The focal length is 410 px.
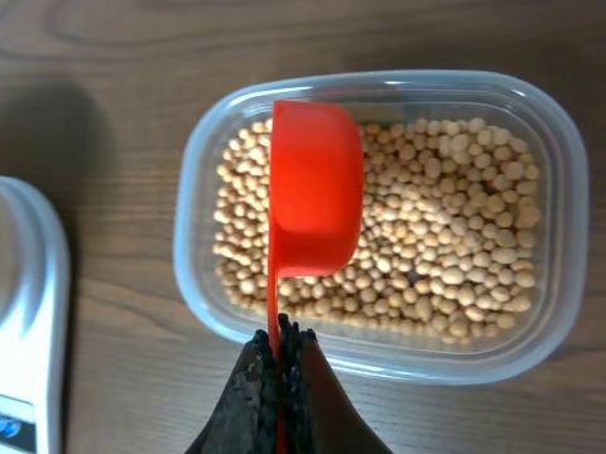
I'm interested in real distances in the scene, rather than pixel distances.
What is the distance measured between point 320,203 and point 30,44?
1.167ft

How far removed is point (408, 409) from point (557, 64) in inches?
7.54

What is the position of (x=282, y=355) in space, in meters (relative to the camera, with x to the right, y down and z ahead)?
(-0.005, 0.027, 0.087)

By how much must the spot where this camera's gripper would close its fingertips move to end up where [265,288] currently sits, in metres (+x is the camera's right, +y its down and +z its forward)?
(-0.010, -0.006, 0.098)

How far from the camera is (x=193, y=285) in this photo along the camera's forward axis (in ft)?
0.602

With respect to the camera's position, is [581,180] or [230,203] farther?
[230,203]

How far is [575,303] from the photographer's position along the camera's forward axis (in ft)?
0.470

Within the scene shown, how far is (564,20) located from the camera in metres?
0.214

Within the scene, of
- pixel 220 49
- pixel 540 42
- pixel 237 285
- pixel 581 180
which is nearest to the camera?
pixel 581 180

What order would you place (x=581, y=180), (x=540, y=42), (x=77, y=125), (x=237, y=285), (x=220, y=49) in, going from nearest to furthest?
(x=581, y=180)
(x=237, y=285)
(x=540, y=42)
(x=220, y=49)
(x=77, y=125)

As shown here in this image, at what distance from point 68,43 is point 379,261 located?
0.995 ft

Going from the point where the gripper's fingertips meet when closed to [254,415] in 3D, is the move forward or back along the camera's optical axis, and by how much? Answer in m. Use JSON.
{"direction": "back", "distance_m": 0.028}

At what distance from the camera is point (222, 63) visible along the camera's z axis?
0.885 ft

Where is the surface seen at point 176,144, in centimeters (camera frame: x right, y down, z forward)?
(-8.8, -5.7, 27.6)

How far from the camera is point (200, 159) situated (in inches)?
7.47

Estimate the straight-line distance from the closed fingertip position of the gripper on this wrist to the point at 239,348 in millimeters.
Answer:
165

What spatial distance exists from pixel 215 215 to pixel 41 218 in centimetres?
16.7

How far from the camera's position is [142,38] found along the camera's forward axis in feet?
0.956

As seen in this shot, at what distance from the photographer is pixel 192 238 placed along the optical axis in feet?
0.620

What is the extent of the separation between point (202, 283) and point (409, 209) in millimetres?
100

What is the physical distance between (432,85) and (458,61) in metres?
0.080

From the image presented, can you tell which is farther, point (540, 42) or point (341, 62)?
point (341, 62)

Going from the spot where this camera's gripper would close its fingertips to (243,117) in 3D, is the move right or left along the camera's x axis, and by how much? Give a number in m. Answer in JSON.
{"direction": "left", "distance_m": 0.020}

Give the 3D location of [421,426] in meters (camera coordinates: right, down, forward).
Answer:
(0.061, 0.105, 0.219)

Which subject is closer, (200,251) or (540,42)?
(200,251)

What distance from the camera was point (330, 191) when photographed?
0.107m

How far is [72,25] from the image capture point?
1.029 ft
